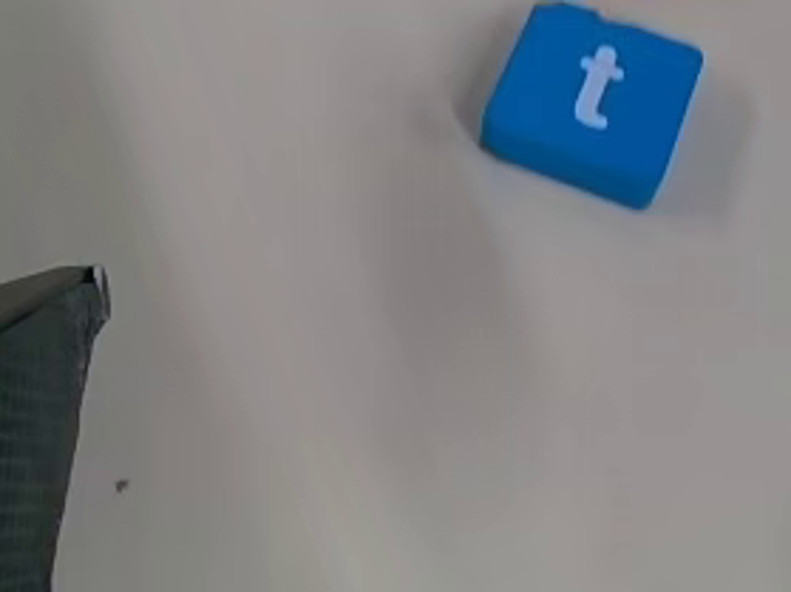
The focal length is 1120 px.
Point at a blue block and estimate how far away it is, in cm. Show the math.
Pixel: (593, 94)
Edges: (506, 69), (679, 132)
Apparent span = sqrt((679 - 506)**2 + (132 - 69)**2) = 184 px
Real span ~ 3.1 cm
Depth = focal length * real span / apparent span = 1120 * 3.1 / 184 = 18.9 cm
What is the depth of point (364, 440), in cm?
16.5
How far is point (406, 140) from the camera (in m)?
0.193
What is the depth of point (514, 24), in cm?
20.6
